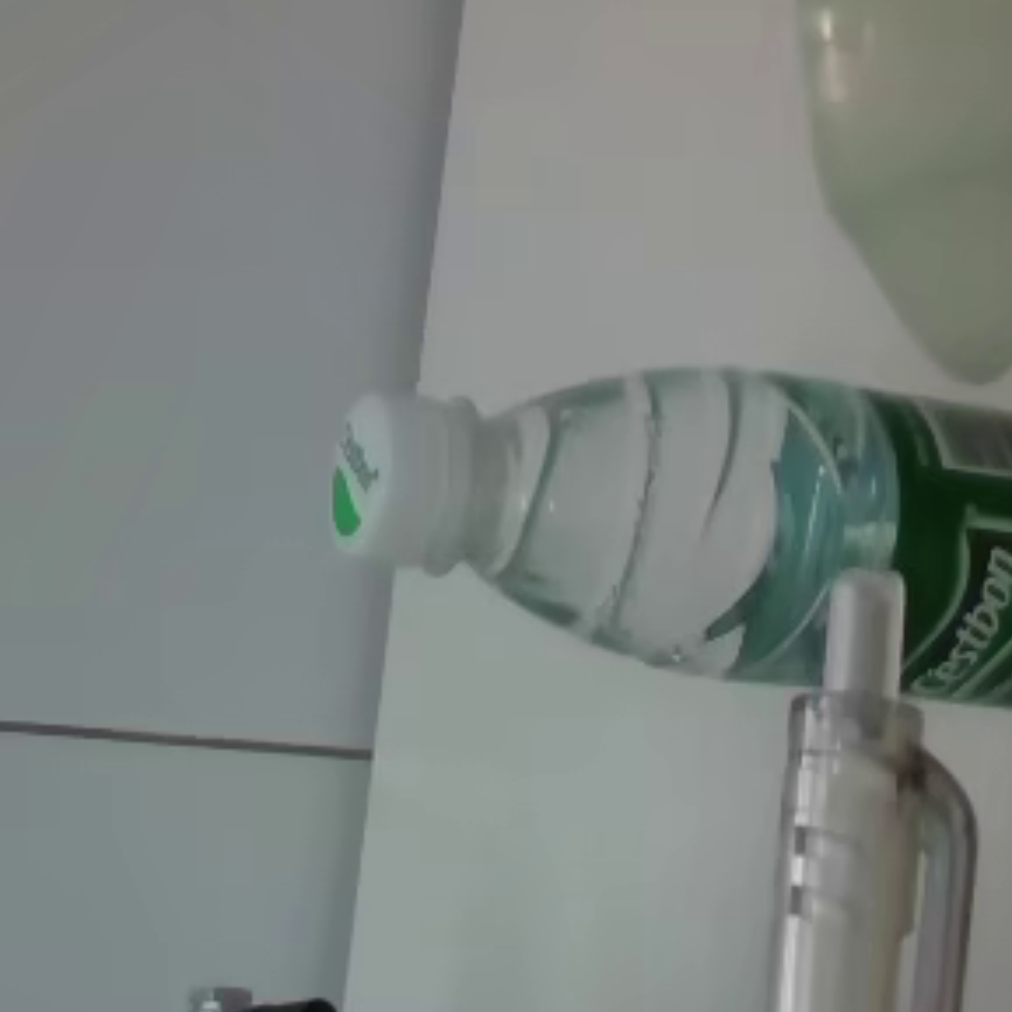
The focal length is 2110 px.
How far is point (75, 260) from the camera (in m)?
0.832
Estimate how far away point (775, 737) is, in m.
0.578
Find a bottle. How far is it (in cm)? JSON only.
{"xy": [674, 513], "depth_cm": 39.3}
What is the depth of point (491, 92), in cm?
81.1
